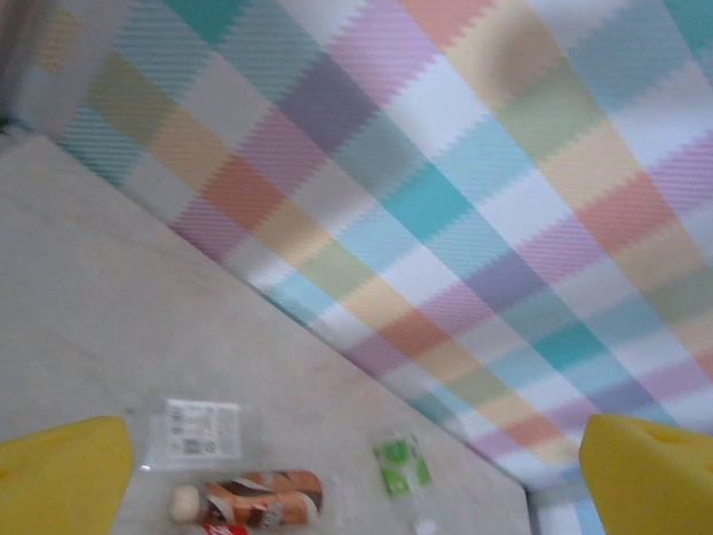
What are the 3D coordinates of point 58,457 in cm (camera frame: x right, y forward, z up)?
(-4.8, 7.2, -3.1)

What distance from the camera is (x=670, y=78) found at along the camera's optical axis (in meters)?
0.458

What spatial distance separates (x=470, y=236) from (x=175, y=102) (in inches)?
16.16

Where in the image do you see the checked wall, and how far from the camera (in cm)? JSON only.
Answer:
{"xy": [450, 165], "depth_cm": 54.7}

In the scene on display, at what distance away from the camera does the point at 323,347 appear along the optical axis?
2.477 feet

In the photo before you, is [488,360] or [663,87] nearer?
[663,87]

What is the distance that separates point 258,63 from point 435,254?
0.333 m

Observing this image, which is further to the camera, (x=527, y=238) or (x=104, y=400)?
(x=527, y=238)

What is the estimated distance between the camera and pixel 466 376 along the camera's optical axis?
2.595 feet

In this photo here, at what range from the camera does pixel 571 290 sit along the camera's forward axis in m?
0.645

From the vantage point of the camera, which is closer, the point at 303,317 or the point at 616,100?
the point at 616,100

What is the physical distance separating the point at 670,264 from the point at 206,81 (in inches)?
24.90

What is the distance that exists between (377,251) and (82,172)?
16.20 inches

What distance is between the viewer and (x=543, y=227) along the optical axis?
58.5cm

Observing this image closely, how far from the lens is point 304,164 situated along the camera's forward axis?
0.569m

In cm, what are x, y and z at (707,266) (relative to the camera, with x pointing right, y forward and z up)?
(46.4, 59.2, 0.2)

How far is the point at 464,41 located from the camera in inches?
18.09

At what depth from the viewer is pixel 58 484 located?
71mm
